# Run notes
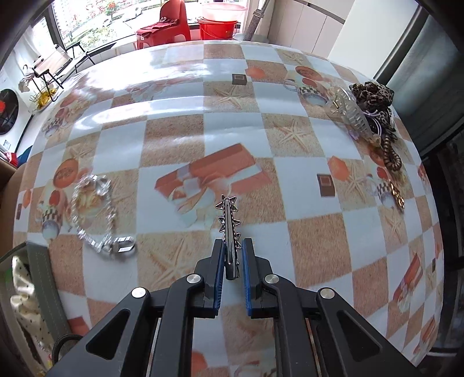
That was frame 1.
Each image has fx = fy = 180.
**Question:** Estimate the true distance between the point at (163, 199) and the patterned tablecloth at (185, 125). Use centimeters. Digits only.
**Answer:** 8.5

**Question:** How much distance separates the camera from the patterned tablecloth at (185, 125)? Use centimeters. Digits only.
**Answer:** 17.8

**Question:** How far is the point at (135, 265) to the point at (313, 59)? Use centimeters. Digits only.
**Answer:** 44.1

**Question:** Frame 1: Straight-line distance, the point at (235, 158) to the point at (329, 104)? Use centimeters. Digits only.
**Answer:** 17.1

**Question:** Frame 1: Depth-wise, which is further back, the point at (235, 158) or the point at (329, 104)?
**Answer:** point at (329, 104)

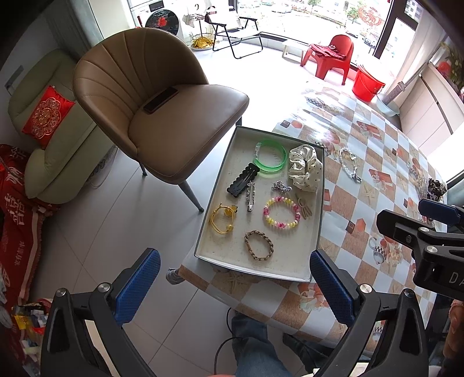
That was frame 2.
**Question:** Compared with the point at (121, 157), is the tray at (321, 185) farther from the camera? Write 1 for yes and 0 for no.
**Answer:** 0

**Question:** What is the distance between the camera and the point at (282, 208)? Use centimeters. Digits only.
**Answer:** 35.0

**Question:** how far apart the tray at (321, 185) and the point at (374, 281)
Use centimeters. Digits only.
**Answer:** 26.8

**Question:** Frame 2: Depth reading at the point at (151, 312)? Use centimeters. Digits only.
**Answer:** 76.4

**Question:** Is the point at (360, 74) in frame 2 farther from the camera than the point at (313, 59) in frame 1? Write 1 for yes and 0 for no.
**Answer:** 1

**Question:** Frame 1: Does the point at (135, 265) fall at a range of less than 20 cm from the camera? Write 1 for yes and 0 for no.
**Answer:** 1

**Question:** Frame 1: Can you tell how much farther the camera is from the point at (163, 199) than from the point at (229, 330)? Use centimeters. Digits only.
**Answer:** 3.2

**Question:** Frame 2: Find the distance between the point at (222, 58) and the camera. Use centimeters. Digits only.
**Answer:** 152.9

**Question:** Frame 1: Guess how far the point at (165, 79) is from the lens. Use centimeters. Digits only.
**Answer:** 19.9

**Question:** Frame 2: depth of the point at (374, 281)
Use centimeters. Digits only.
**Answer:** 28.5

